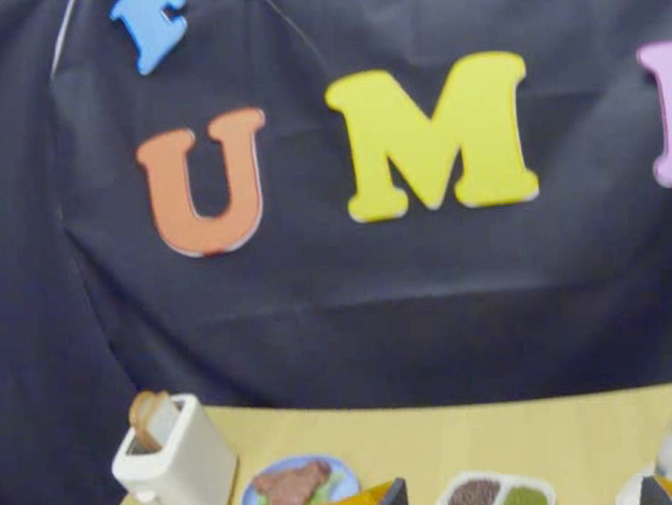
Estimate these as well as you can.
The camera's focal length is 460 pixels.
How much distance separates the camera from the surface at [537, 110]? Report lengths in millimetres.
674 mm
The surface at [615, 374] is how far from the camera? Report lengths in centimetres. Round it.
75 cm
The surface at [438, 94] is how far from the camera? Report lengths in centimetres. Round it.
72 cm
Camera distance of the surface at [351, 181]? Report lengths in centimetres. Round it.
81 cm
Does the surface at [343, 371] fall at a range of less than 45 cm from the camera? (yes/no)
No
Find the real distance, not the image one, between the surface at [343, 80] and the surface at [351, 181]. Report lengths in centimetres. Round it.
21 cm
